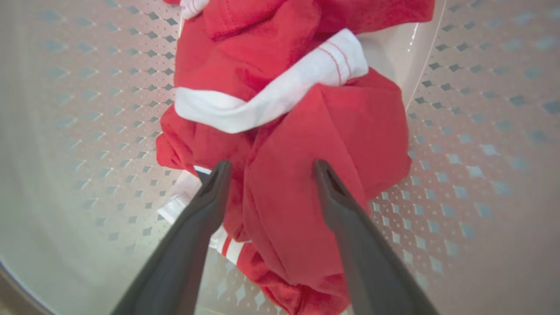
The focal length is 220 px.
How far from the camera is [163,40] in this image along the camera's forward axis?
169mm

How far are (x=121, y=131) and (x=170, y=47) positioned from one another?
80mm

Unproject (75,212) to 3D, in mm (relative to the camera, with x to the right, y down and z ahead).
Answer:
(-124, 37, 125)

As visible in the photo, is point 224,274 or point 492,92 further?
point 224,274

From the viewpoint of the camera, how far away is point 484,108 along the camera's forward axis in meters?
0.100

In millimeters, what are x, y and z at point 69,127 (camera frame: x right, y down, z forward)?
(-123, -14, 121)

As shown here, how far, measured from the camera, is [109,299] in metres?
0.112

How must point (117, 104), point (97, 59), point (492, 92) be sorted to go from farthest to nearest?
point (117, 104), point (97, 59), point (492, 92)

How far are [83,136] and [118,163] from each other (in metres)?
0.030

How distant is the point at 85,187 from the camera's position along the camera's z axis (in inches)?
5.22

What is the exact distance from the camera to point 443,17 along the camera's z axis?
0.422ft

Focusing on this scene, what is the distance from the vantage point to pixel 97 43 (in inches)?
4.87

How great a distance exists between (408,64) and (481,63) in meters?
0.056

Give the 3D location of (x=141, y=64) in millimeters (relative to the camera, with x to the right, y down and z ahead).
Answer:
(-104, -65, 157)

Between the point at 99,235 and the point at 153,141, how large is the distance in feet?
0.262

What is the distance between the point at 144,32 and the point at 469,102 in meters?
0.213

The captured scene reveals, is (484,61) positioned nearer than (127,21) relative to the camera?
Yes

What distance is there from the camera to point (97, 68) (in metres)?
0.128

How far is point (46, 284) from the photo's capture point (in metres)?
0.098

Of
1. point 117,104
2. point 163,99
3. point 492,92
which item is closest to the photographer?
point 492,92

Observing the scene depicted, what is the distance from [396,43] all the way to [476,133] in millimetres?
90

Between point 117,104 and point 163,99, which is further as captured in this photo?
point 163,99

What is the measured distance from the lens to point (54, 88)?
0.108 metres
